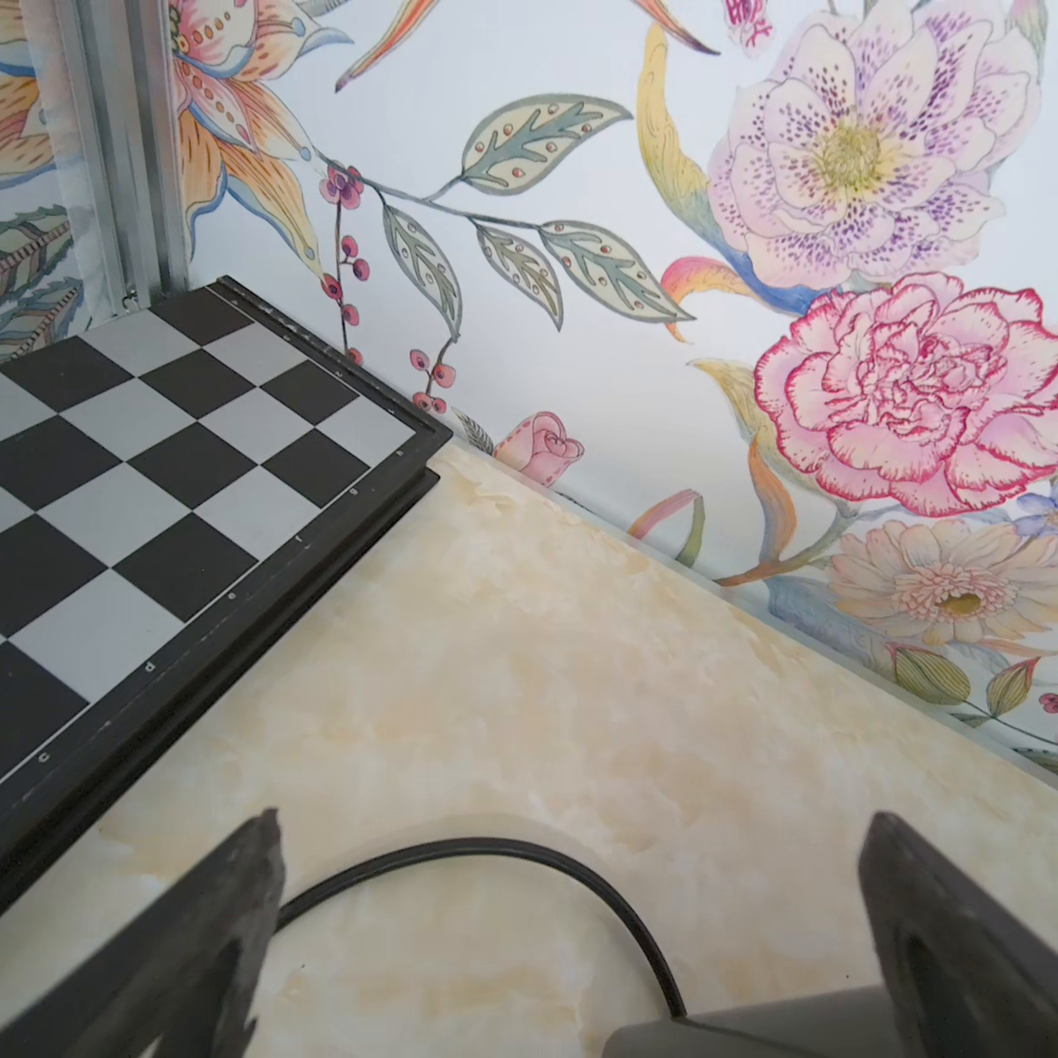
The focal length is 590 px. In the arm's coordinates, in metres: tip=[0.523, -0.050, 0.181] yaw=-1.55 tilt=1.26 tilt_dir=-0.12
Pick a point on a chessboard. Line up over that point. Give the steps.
Chessboard: at (14, 514)
Where the gripper would land: (391, 995)
Gap right in the image ≈ -0.169 m
Gap up in the image ≈ 0.124 m
Image right, in the arm's axes = (cos(yaw), sin(yaw)) = (cos(-1.55), sin(-1.55)) = (0.021, -1.000)
Image up, in the arm's axes = (-sin(yaw), cos(yaw)) = (1.000, 0.021)
Move = gap right × image right + gap up × image up = -0.169 × (0.021, -1.000) + 0.124 × (1.000, 0.021) = (0.120, 0.172) m
Target = tip + move = (0.523, -0.050) + (0.120, 0.172) = (0.643, 0.122) m
Length of the move = √(0.120² + 0.172²) = 0.210 m
Lined up before moving (within 0.02 m)? 0.210 ≥ 0.02, so no
